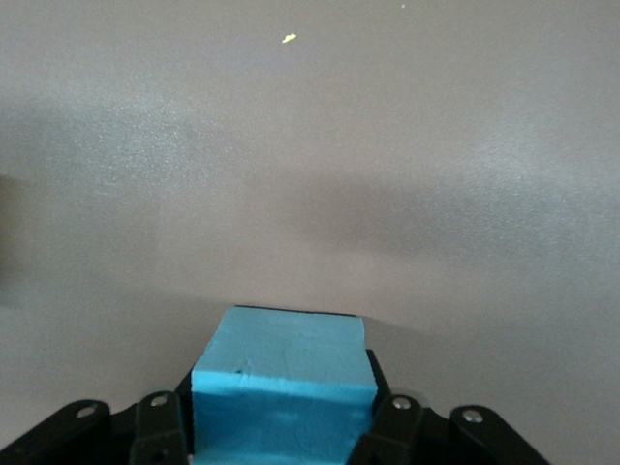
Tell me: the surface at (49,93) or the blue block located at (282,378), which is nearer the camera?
blue block located at (282,378)
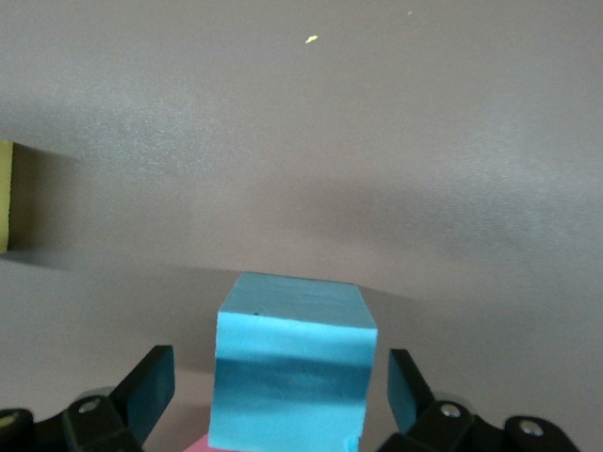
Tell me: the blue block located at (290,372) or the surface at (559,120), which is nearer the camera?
blue block located at (290,372)
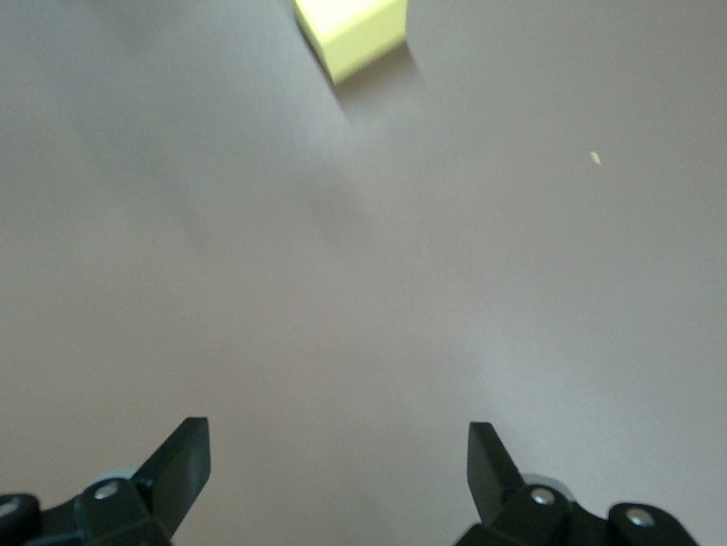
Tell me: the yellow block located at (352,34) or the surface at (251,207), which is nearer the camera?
yellow block located at (352,34)
